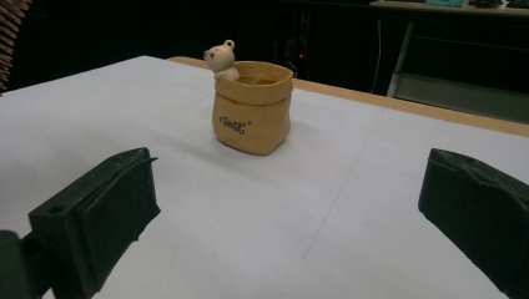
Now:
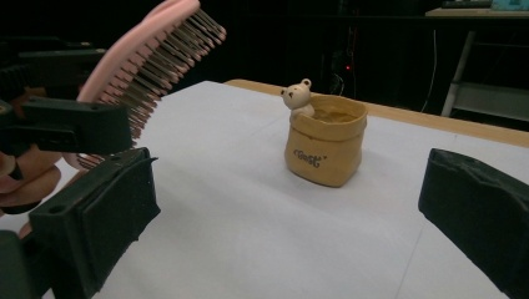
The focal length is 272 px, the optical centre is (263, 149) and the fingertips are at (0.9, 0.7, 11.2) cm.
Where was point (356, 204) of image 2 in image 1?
[281, 171]
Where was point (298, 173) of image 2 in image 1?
[227, 143]
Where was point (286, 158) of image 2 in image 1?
[214, 128]
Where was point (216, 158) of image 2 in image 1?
[141, 129]
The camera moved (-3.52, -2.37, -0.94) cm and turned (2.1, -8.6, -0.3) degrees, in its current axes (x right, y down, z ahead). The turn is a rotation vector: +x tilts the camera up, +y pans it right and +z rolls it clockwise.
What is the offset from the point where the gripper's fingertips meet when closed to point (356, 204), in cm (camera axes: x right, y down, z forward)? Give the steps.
In image 1: (281, 171)
Lens distortion: small
With the camera's turn undone = (281, 171) rotated by (-2.1, 8.6, 0.3) degrees = (323, 182)
Shift in x = 323 - 356 = -33 px
Pixels from centre = 323 - 263 = 60 px
Depth = (focal length * move right - pixels from centre * move ahead) / shift = (272 * (-3.52) - 60 * (-0.94)) / (-33) = (-957.44 - (-56.4)) / (-33) = -901.04 / (-33) = 27.3 cm
Right of the camera = (x - centre x) * depth / focal length = (356 - 263) * 27.3 / 272 = 9.3 cm
Down from the camera = (y - centre y) * depth / focal length = (204 - 149) * 27.3 / 272 = 5.5 cm
Offset = (right, down, depth) - fingertips = (9.3, 5.5, 27.3) - (0.9, 0.7, 11.2) = (8.4, 4.8, 16.1) cm
Between the fingers? no
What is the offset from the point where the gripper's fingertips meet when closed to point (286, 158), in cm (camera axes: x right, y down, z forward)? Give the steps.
In image 1: (214, 128)
Lens distortion: small
With the camera's turn undone = (214, 128) rotated by (-2.1, 8.6, 0.3) degrees = (255, 138)
Shift in x = 255 - 286 = -31 px
Pixels from centre = 255 - 263 = -8 px
Depth = (focal length * move right - pixels from centre * move ahead) / shift = (272 * (-3.52) - (-8) * (-0.94)) / (-31) = (-957.44 - 7.52) / (-31) = -964.96 / (-31) = 31.1 cm
Right of the camera = (x - centre x) * depth / focal length = (286 - 263) * 31.1 / 272 = 2.6 cm
Down from the camera = (y - centre y) * depth / focal length = (158 - 149) * 31.1 / 272 = 1.0 cm
Offset = (right, down, depth) - fingertips = (2.6, 1.0, 31.1) - (0.9, 0.7, 11.2) = (1.7, 0.3, 19.9) cm
Between the fingers? no
